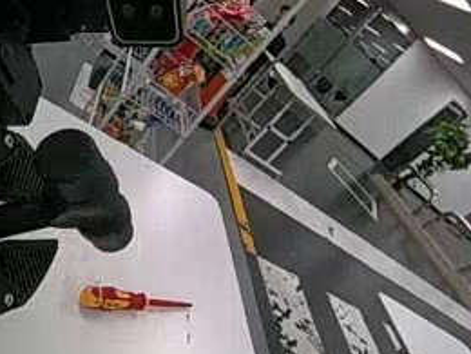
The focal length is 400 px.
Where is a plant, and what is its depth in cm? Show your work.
Location: (450, 157)
Edge pixels: (438, 124), (446, 169)
Size in pixels = sqrt((446 - 438)^2 + (169 - 124)^2) = 46 px
Actual size ≈ 79.2 cm
Distance = focal length * actual size / size in pixels = 400 * 79.2 / 46 = 688.7 cm
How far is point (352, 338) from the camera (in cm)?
265.5
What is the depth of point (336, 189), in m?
5.260
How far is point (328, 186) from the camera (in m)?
5.171
